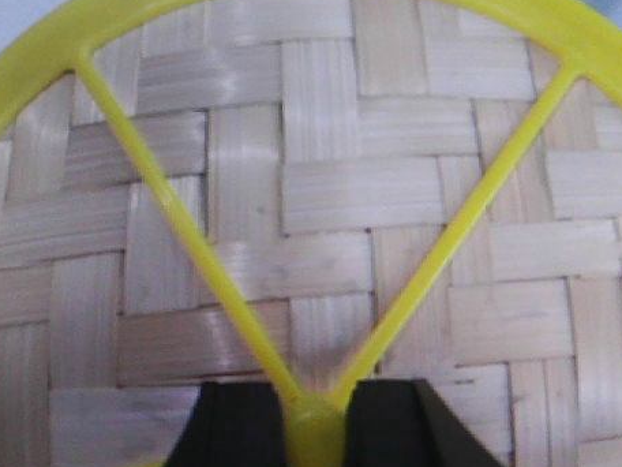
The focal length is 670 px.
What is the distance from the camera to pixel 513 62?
0.480 feet

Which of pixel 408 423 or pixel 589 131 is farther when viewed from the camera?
pixel 589 131

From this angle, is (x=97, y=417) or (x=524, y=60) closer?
(x=97, y=417)

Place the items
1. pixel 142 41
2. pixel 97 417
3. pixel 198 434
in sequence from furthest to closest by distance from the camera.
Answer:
pixel 142 41, pixel 97 417, pixel 198 434

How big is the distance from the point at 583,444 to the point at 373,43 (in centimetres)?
9.0

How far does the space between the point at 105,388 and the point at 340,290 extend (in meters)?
0.05

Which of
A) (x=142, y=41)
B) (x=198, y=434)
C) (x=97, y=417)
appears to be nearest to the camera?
(x=198, y=434)

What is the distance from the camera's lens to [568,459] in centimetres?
12.5

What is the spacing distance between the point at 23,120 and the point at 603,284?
122 millimetres

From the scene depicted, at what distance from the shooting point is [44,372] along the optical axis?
12.4 cm

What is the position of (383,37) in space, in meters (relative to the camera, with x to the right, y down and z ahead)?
(0.015, -0.041, 0.144)

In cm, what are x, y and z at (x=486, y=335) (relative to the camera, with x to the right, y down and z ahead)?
(3.3, 1.9, 12.8)

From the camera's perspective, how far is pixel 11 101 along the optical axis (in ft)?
0.45

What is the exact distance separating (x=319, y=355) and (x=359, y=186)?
0.112 feet

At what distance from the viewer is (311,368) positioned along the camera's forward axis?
4.82 inches

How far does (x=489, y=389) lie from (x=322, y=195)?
48mm

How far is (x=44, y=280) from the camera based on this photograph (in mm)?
129

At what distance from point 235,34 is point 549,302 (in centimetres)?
8.4

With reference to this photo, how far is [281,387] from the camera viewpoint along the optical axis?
12.0 centimetres

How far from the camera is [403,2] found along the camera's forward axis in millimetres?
147

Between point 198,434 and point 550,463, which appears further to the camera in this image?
point 550,463

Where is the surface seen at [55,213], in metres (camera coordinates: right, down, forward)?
(-0.051, -0.004, 0.133)

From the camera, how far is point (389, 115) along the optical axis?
0.455 ft
